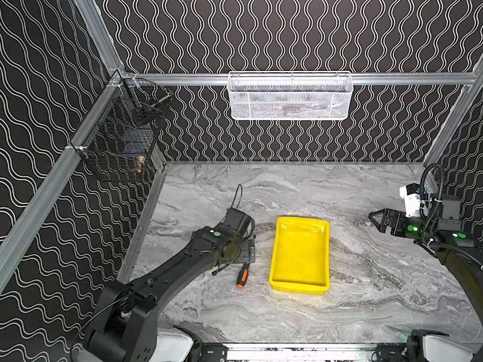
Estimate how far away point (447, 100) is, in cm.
103.5
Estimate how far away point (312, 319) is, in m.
0.832
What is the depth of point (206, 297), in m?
0.869
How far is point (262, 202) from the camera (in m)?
1.097
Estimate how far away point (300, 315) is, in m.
0.841
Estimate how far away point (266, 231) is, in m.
1.016
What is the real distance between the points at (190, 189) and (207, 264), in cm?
62.7
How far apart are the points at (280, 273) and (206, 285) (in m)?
0.239
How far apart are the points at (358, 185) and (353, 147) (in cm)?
16.9
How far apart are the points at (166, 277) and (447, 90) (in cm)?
107.5
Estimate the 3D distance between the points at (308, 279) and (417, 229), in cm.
37.6
